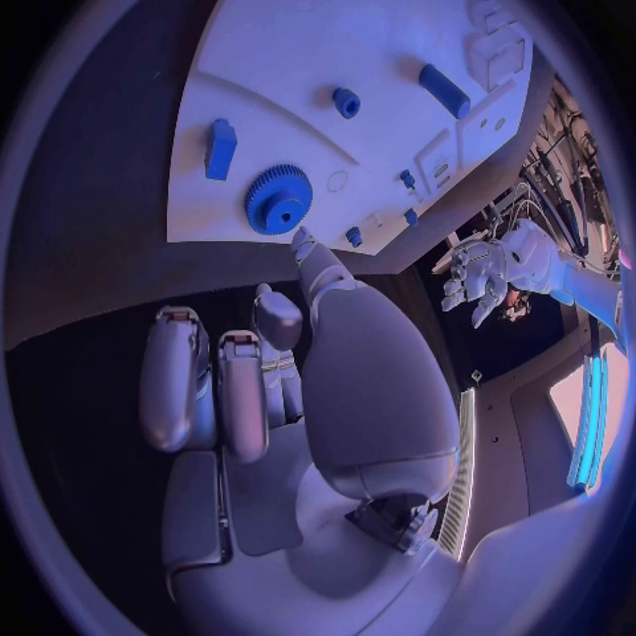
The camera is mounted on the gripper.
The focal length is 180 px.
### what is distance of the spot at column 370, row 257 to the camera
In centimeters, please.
40.1 cm from the camera.

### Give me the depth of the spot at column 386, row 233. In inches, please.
The spot at column 386, row 233 sits about 12.5 in away.

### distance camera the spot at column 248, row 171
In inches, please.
The spot at column 248, row 171 sits about 4.3 in away.

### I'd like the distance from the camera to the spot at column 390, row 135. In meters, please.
0.115 m, roughly.

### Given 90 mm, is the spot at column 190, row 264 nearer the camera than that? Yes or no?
No.

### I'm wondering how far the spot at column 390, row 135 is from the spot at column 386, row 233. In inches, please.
Approximately 8.5 in.

